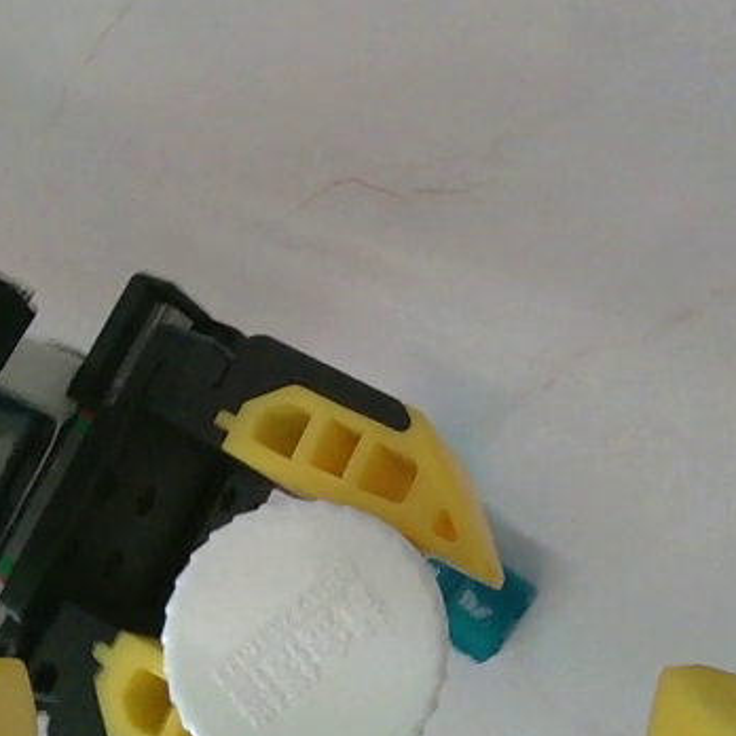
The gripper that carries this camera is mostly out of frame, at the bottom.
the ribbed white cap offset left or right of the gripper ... 5 millimetres to the left.
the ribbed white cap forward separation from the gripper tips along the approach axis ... 19 millimetres.
